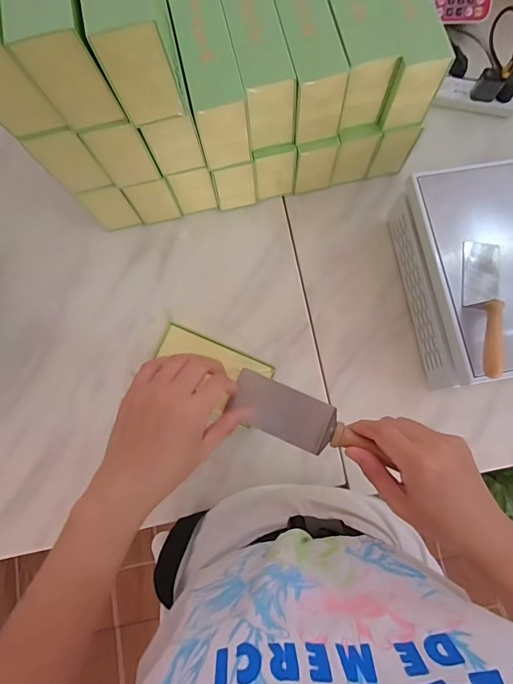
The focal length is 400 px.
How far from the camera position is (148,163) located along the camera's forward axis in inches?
22.13

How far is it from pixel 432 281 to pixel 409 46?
0.303 meters

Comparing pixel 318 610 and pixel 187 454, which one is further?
pixel 187 454

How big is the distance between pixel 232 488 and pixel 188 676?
423mm

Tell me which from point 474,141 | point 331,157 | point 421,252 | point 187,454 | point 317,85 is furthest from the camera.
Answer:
point 474,141

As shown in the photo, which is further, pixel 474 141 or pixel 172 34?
pixel 474 141

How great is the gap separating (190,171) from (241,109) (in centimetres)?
13.9

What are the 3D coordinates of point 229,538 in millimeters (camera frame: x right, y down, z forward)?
(-29, 217, 443)

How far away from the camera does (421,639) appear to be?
22.5 cm

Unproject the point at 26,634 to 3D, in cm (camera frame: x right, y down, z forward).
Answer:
(-14.9, 19.1, 26.7)

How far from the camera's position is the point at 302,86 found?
1.637ft

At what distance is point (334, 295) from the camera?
0.681m

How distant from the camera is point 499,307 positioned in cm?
48.7

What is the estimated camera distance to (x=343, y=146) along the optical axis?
0.625 meters

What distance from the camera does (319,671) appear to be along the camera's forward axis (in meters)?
0.207

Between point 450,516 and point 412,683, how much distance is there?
11.6cm

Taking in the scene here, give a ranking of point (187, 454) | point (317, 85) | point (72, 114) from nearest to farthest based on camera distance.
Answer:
point (187, 454) < point (72, 114) < point (317, 85)

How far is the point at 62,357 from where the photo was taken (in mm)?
671

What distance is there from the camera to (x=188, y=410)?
0.307 meters

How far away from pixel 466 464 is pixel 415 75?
0.495 meters

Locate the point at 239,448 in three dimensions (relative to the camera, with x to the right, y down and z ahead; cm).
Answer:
(-2.7, 17.0, 64.3)

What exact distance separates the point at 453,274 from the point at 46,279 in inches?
26.14

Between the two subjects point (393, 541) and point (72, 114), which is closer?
point (393, 541)
